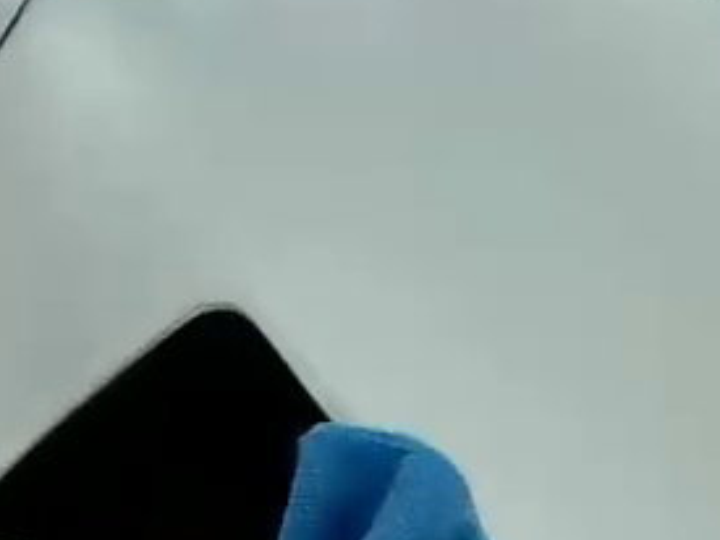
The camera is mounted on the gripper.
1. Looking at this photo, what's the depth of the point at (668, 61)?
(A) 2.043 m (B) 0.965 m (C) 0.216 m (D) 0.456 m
C
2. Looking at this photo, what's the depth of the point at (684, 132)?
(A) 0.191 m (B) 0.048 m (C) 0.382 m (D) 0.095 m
A
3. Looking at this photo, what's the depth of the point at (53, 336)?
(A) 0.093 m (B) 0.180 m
B
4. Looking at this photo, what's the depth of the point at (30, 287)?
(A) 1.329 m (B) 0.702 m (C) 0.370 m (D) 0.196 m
D
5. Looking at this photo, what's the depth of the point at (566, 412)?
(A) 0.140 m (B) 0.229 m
A
